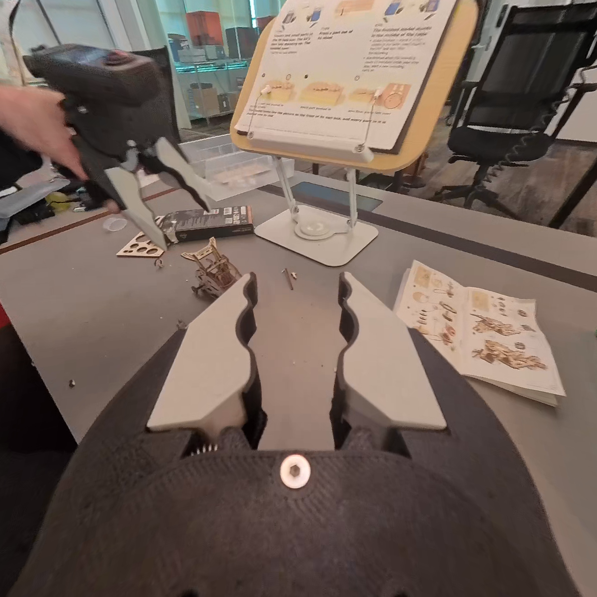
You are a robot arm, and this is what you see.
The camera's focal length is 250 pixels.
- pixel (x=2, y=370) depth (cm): 31.5
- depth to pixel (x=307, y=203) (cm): 63.5
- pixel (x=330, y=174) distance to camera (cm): 267.9
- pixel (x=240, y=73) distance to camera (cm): 471.2
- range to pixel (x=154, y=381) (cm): 7.1
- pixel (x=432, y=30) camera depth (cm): 32.5
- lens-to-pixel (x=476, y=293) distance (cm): 37.3
